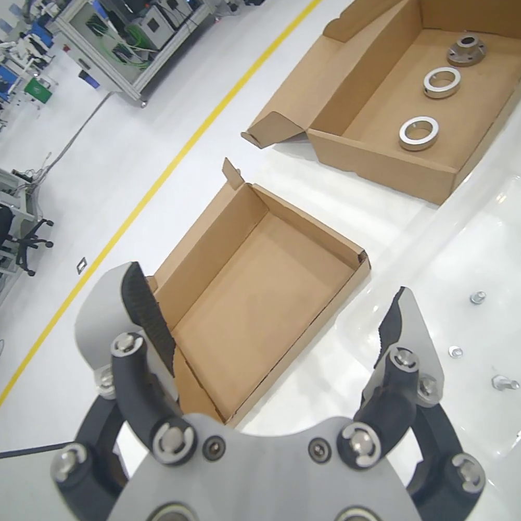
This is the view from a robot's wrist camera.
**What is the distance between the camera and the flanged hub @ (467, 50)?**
Approx. 13.1 in

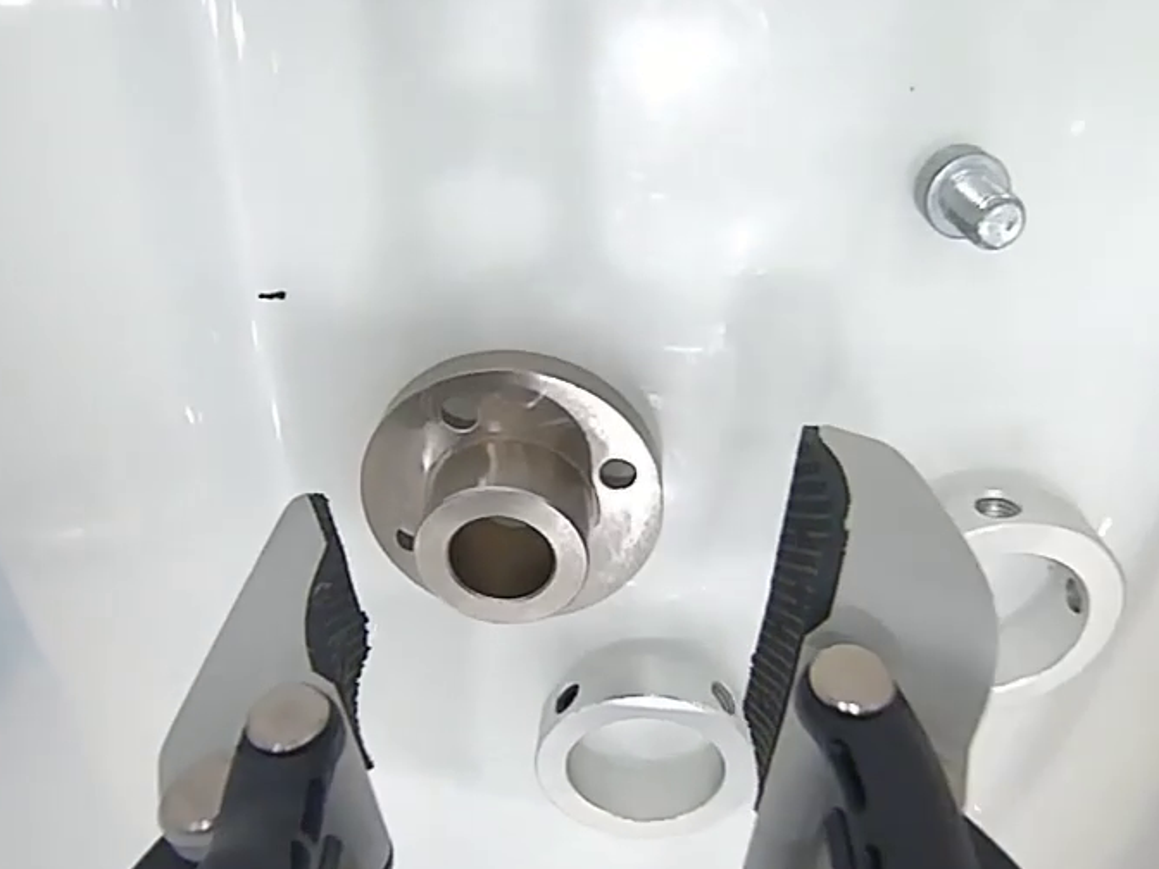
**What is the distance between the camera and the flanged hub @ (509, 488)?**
Approx. 5.3 in

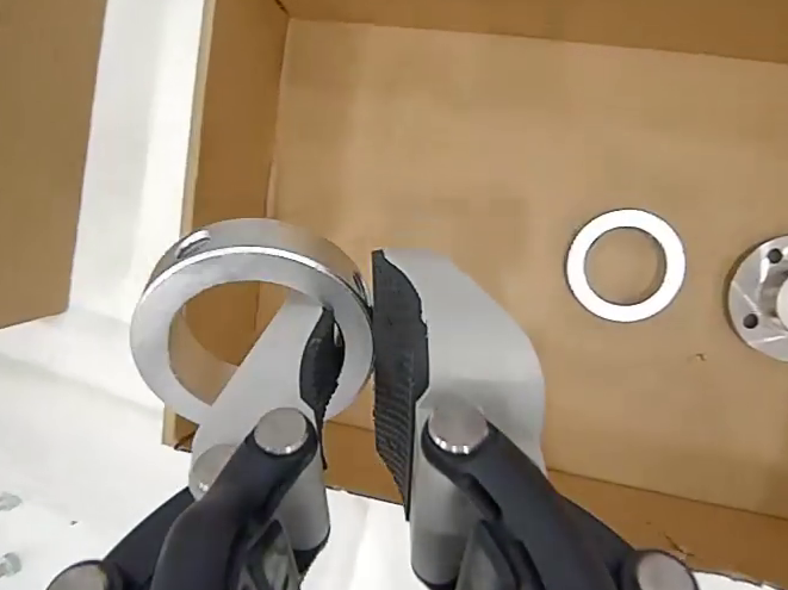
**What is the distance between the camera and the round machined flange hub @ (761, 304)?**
Approx. 9.7 in

